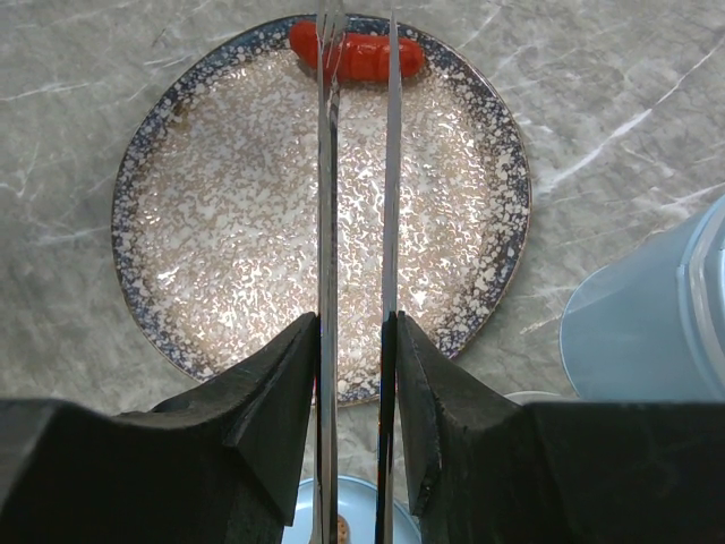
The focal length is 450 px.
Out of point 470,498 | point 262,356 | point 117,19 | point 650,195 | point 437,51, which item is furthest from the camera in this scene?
point 117,19

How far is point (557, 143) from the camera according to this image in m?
0.295

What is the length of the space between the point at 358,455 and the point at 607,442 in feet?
0.842

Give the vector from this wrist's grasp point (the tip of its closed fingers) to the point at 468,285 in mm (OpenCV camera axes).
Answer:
(64, -9, 120)

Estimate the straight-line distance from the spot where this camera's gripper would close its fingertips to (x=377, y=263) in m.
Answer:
0.136

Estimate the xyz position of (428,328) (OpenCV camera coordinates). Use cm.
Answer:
(3.5, 3.5, 26.8)

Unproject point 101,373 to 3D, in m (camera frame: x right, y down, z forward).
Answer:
(-0.183, 0.071, 0.300)

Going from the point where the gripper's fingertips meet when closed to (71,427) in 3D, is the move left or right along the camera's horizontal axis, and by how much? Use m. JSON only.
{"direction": "left", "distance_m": 0.019}

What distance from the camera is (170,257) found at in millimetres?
302

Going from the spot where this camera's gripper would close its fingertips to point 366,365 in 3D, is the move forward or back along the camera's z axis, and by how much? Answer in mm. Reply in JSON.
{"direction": "forward", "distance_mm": 117}

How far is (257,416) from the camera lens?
0.076 metres

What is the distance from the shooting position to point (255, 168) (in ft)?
1.017

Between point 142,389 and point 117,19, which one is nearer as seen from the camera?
point 142,389

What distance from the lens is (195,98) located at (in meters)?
0.323

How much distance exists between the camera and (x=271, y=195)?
11.96 inches

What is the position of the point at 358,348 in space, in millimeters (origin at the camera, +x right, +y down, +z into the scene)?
(-8, 48, 272)

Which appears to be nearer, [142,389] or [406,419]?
[406,419]

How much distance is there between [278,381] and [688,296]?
0.123 metres

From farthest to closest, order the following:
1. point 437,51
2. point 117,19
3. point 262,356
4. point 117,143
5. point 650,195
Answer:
point 117,19 → point 117,143 → point 437,51 → point 650,195 → point 262,356

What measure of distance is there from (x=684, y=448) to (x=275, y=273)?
0.273 metres

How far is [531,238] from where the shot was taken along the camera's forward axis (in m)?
0.283

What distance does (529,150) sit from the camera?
0.297 m

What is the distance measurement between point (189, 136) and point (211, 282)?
0.364 ft

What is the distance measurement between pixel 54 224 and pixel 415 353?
0.340 m

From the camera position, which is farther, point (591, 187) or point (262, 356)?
point (591, 187)

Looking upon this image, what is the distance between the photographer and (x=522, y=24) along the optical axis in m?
0.319

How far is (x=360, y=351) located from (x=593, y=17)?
28.5 cm
